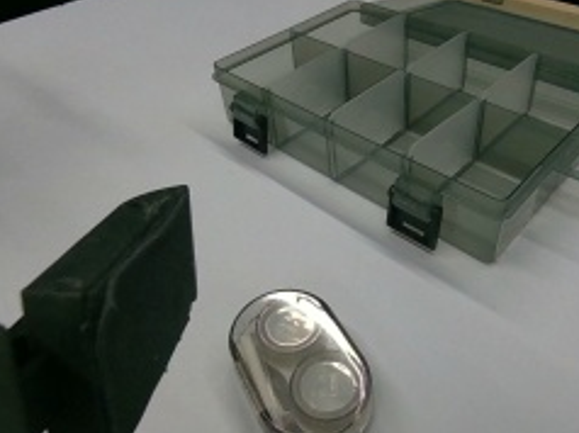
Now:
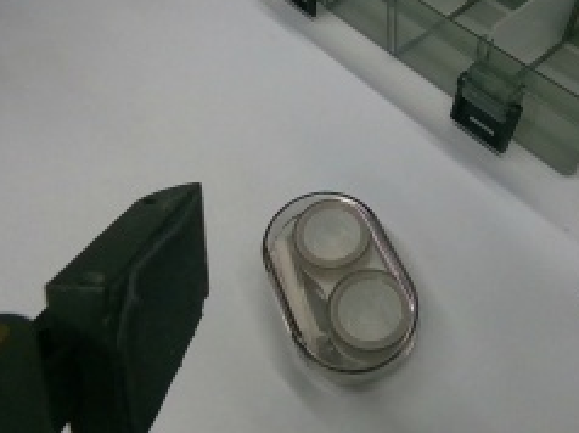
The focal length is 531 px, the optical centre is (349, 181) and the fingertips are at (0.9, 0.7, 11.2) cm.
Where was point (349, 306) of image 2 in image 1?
[309, 383]
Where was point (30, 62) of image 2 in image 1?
[15, 204]
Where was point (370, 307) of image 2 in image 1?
[327, 383]
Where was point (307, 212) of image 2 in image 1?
[267, 308]
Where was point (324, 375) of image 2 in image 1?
out of view
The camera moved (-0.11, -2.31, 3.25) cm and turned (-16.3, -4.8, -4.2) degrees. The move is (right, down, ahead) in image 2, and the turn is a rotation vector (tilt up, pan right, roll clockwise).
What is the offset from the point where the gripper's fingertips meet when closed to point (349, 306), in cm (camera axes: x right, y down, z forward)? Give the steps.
Same point in image 1: (309, 383)
Lens distortion: small
With the camera's turn undone = (309, 383) rotated by (16.3, 4.8, 4.2) degrees = (347, 221)
Parallax in y = 221 − 306 = -85 px
Pixels from centre = 221 − 181 = 40 px
Depth = (focal length × move down − pixels from centre × move ahead) / parallax = (531 × (-2.31) − 40 × 3.25) / (-85) = (-1226.61 − 130) / (-85) = -1356.61 / (-85) = 16.0 cm
Right of the camera = (x − centre x) × depth / focal length = (349 − 349) × 16.0 / 531 = 0.0 cm
Down from the camera = (y − centre y) × depth / focal length = (306 − 181) × 16.0 / 531 = 3.8 cm
Offset = (right, down, depth) − fingertips = (0.0, 3.8, 16.0) − (0.9, 0.7, 11.2) = (-0.9, 3.1, 4.8) cm
Between the fingers? no
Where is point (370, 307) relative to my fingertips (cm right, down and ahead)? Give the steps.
Same point in image 1: (327, 383)
Lens distortion: small
With the camera's turn undone = (327, 383) rotated by (16.3, 4.8, 4.2) degrees = (363, 223)
Parallax in y = 223 − 307 = -84 px
Pixels from centre = 223 − 181 = 42 px
Depth = (focal length × move down − pixels from centre × move ahead) / parallax = (531 × (-2.31) − 42 × 3.25) / (-84) = (-1226.61 − 136.5) / (-84) = -1363.11 / (-84) = 16.2 cm
Right of the camera = (x − centre x) × depth / focal length = (370 − 349) × 16.2 / 531 = 0.6 cm
Down from the camera = (y − centre y) × depth / focal length = (307 − 181) × 16.2 / 531 = 3.8 cm
Offset = (right, down, depth) − fingertips = (0.6, 3.8, 16.2) − (0.9, 0.7, 11.2) = (-0.3, 3.1, 5.0) cm
Between the fingers? no
